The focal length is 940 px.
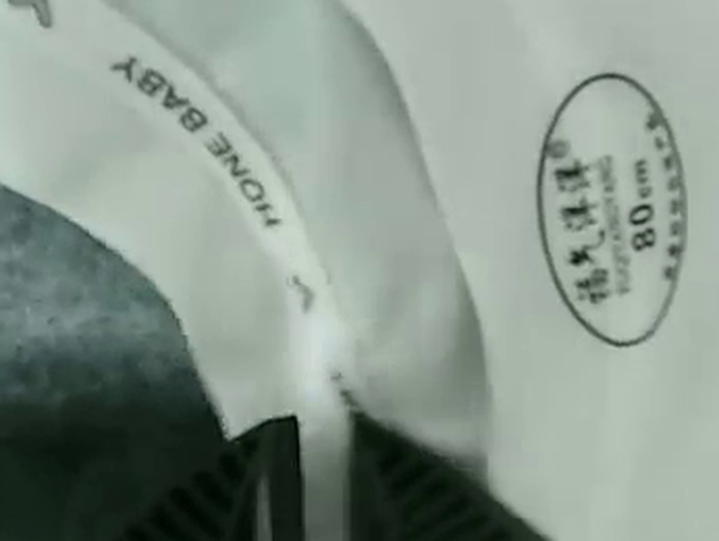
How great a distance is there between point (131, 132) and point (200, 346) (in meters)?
0.034

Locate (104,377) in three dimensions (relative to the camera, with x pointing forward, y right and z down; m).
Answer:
(0.135, -0.037, 0.015)

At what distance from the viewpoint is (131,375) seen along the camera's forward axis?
0.135 m

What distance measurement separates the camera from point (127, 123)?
0.139 metres

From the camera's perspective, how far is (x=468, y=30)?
139mm

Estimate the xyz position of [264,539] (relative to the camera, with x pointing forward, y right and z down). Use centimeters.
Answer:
(13.8, -1.4, 4.0)

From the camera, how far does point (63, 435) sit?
0.138 metres

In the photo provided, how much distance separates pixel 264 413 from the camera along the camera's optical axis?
6.05 inches

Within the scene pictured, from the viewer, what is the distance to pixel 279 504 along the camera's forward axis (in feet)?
0.467

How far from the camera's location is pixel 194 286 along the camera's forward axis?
0.475 feet

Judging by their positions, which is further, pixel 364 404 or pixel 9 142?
pixel 364 404

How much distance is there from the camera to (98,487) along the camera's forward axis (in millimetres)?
124

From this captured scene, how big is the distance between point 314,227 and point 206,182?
0.018 metres

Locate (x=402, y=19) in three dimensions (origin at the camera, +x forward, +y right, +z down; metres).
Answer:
(0.137, 0.006, -0.036)

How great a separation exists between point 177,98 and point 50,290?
0.110ft

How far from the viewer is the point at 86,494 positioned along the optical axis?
12.3cm

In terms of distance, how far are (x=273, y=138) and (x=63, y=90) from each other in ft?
0.102

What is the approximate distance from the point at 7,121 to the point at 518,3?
2.98 inches

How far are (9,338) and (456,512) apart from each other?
0.067 meters
